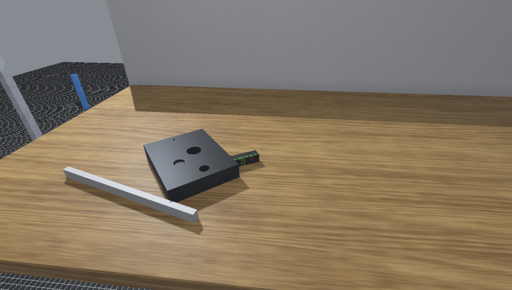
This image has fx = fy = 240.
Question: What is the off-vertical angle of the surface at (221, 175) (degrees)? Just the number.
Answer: 0

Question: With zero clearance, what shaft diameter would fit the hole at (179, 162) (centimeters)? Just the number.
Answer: 2.1

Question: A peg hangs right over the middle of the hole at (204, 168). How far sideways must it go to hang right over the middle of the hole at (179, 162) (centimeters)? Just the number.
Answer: 5.4

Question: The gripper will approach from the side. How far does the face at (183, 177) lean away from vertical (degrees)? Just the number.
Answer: 90

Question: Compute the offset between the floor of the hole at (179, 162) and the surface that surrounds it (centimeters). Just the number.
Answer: 0.4

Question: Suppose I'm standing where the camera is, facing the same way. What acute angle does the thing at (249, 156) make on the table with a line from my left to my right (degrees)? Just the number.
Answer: 23

